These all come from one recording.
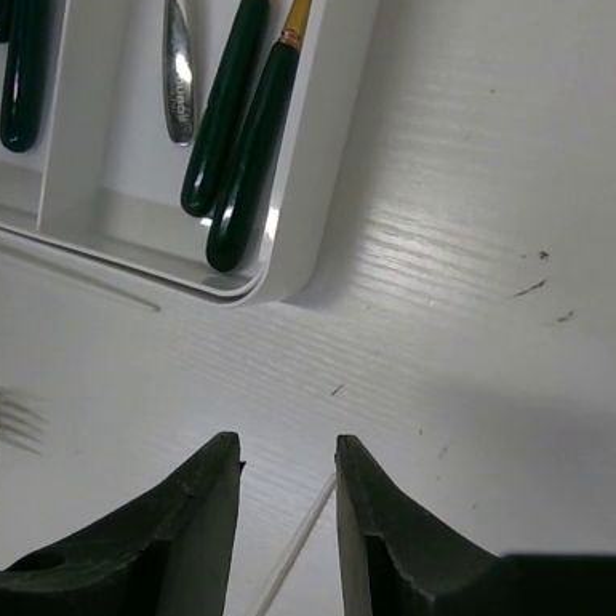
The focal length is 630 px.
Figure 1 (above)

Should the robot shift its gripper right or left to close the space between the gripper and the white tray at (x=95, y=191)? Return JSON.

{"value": "left"}

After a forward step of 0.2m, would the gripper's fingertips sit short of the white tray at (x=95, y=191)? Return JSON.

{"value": false}

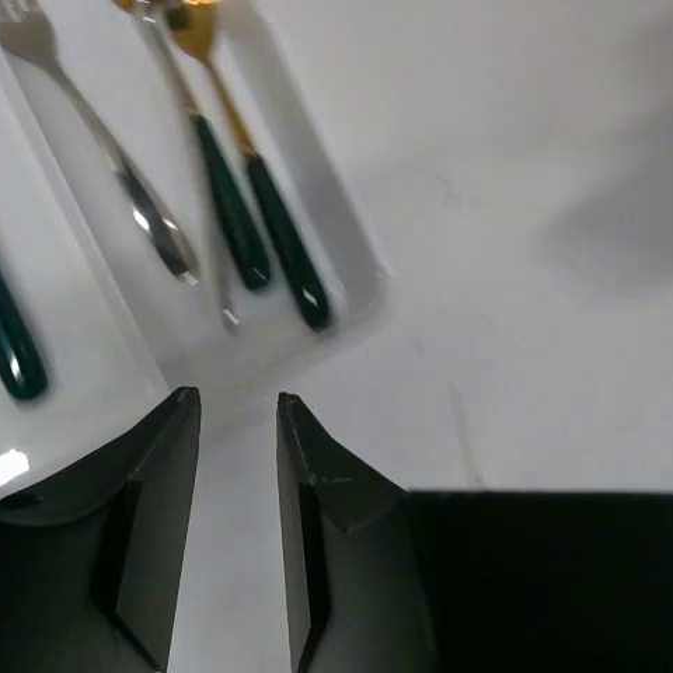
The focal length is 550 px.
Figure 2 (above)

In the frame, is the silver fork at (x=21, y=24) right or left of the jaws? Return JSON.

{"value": "left"}

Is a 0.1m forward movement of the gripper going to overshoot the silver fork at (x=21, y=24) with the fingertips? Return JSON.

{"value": false}

